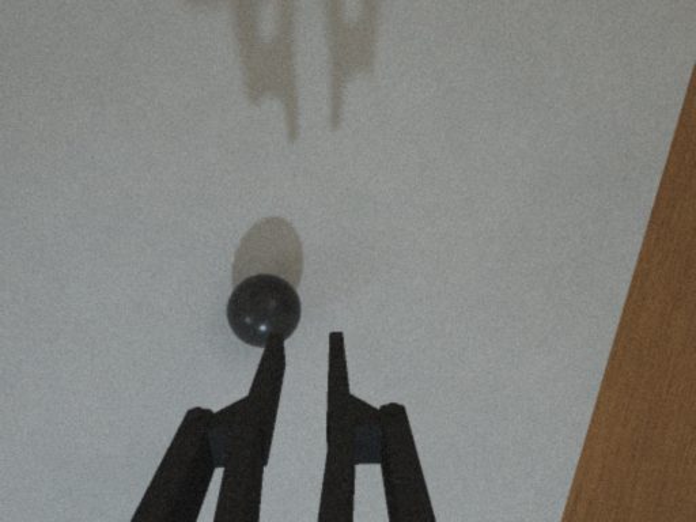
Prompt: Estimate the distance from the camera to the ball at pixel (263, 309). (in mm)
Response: 230 mm

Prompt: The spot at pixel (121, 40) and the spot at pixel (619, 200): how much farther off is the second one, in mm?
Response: 124 mm

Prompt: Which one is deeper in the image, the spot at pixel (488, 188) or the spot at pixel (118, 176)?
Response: the spot at pixel (488, 188)

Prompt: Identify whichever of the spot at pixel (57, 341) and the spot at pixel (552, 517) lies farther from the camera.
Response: the spot at pixel (552, 517)

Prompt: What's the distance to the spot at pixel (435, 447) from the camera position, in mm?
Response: 313 mm

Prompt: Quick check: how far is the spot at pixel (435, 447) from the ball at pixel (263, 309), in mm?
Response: 175 mm

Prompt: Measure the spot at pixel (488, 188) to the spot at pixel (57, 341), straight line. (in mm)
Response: 297 mm

